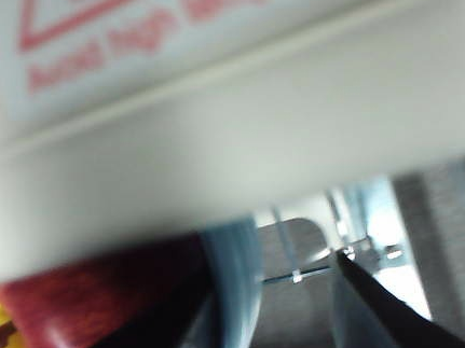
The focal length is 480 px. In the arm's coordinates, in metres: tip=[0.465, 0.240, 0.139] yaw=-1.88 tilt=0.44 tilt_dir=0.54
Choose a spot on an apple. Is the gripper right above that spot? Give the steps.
Apple: pixel (57, 311)
Where the gripper would land: (359, 205)
Offset right in the picture ≈ -0.050 m
Offset up in the picture ≈ -0.010 m
Picture right, in the arm's axes = (cos(yaw), sin(yaw)) = (cos(-1.88), sin(-1.88)) = (-0.304, -0.953)
Picture up, in the arm's axes = (-sin(yaw), cos(yaw)) = (0.953, -0.304)
Move = offset right × picture right + offset up × picture up = -0.050 × (-0.304, -0.953) + (-0.010) × (0.953, -0.304) = (0.006, 0.051) m
Goal = tip + move = (0.465, 0.240) + (0.006, 0.051) = (0.471, 0.291) m
Distance to move = √(0.006² + 0.051²) = 0.051 m
Lined up (within 0.02 m)? 0.051 ≥ 0.02, so no
